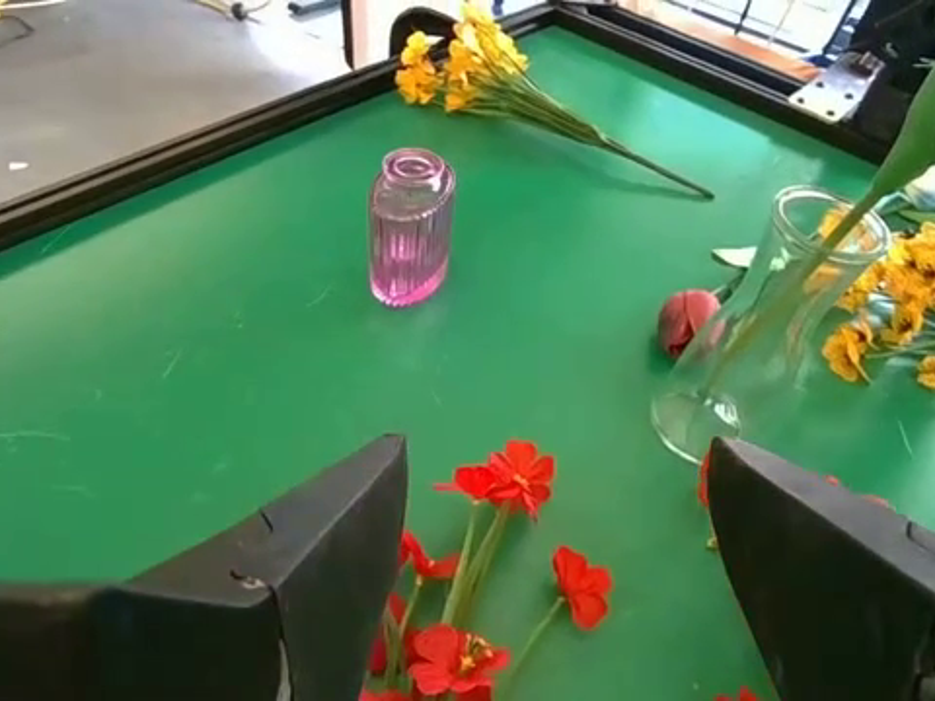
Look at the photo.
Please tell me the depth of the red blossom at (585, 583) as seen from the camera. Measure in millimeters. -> 272 millimeters
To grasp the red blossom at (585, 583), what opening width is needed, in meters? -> 0.021 meters
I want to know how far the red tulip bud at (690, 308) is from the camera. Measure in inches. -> 15.1 inches
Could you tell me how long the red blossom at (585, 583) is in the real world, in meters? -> 0.032 meters
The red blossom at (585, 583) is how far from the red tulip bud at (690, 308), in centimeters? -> 18.7 centimeters
